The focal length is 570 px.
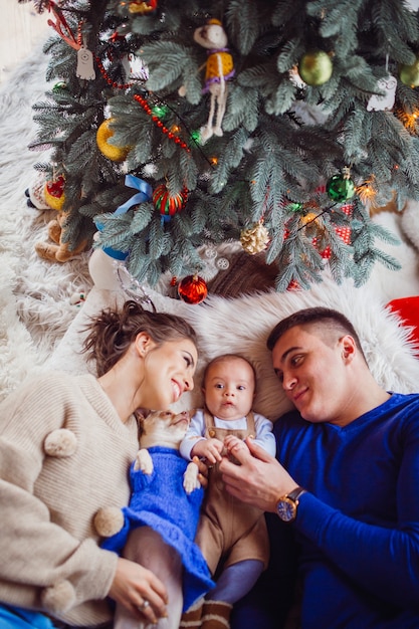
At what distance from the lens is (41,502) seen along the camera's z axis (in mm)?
1135

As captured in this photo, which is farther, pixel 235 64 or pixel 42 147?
pixel 42 147

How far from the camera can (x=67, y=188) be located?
70.1 inches

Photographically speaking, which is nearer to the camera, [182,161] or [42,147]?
[182,161]

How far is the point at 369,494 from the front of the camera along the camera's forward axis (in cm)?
130

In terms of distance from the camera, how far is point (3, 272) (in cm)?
204

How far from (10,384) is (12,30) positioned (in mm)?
2266

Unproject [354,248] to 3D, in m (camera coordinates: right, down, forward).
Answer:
(0.42, -0.19, 1.63)

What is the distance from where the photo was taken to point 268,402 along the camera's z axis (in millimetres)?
1581

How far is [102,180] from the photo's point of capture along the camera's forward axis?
1755mm

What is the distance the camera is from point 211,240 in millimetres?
1652

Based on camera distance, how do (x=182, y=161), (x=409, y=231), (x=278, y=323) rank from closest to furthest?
(x=182, y=161)
(x=278, y=323)
(x=409, y=231)

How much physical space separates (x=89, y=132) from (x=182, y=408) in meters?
0.82

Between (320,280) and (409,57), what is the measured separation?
64cm

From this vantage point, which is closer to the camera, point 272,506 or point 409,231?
point 272,506

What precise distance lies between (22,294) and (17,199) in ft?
1.66

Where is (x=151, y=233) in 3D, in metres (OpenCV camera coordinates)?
(-0.16, -0.22, 1.53)

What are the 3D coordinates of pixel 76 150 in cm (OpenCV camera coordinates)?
(-38, -46, 161)

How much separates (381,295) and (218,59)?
1.22m

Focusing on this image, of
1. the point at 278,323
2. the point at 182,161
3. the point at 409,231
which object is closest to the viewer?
the point at 182,161

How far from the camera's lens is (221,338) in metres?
1.64

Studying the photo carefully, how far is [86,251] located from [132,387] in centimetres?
91

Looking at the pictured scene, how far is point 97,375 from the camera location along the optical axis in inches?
59.0
